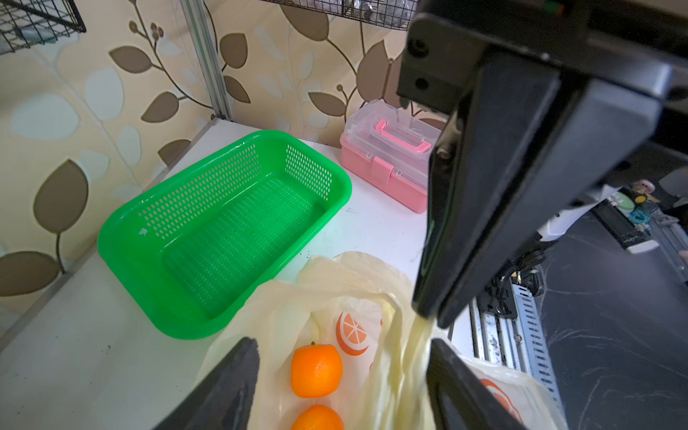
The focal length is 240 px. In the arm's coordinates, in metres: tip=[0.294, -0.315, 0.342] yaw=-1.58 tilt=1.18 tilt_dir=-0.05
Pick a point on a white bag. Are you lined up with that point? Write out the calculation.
White bag: at (390, 402)
Going straight down, the gripper lands at: (326, 408)
Error right in the picture ≈ 0.020 m
Error up in the picture ≈ -0.015 m, after correcting for the viewing angle (in raw pixels, the point is above the landing spot)
Picture right, in the arm's axes = (cos(yaw), sin(yaw)) = (cos(-1.58), sin(-1.58)) = (-0.009, -1.000)
Picture up, in the arm's axes = (-sin(yaw), cos(yaw)) = (1.000, -0.009)
Move = error right · picture right + error up · picture up = 0.020 · (-0.009, -1.000) + (-0.015) · (1.000, -0.009) = (-0.015, -0.020) m
Goal = tip + move = (0.294, -0.315) + (-0.015, -0.020) = (0.279, -0.335) m
Length of the move = √((-0.015)² + (-0.020)²) = 0.025 m
Lined up (within 0.02 m)? 0.025 ≥ 0.02, so no
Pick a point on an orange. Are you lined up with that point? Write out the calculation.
Orange: at (316, 362)
Going straight down, the gripper lands at: (326, 408)
Error right in the picture ≈ -0.015 m
Error up in the picture ≈ 0.046 m
Picture right, in the arm's axes = (cos(yaw), sin(yaw)) = (cos(-1.58), sin(-1.58)) = (-0.009, -1.000)
Picture up, in the arm's axes = (-sin(yaw), cos(yaw)) = (1.000, -0.009)
Move = error right · picture right + error up · picture up = -0.015 · (-0.009, -1.000) + 0.046 · (1.000, -0.009) = (0.046, 0.015) m
Goal = tip + move = (0.294, -0.315) + (0.046, 0.015) = (0.340, -0.300) m
Length of the move = √(0.046² + 0.015²) = 0.048 m
Lined up (within 0.02 m)? 0.048 ≥ 0.02, so no
